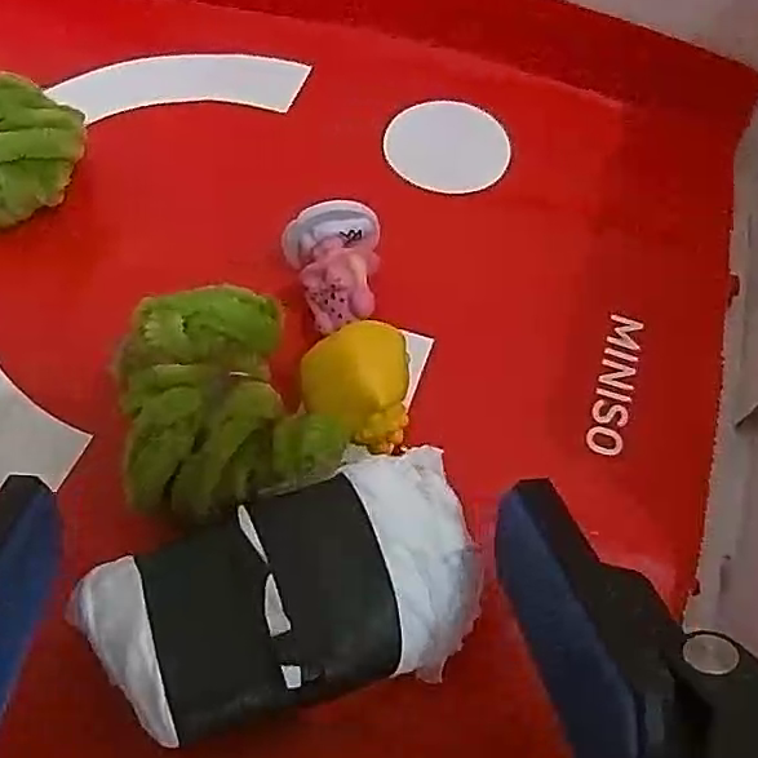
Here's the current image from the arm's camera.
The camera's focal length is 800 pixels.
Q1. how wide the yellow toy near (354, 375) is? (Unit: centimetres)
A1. It measures about 1.9 cm.

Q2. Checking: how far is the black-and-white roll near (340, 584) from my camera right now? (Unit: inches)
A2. About 4.4 in.

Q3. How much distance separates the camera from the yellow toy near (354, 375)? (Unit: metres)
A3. Around 0.140 m.

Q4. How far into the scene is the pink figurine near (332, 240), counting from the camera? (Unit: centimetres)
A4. The pink figurine near (332, 240) sits about 16.2 cm away.

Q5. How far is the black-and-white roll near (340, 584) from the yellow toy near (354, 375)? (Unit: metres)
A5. Straight line: 0.040 m.

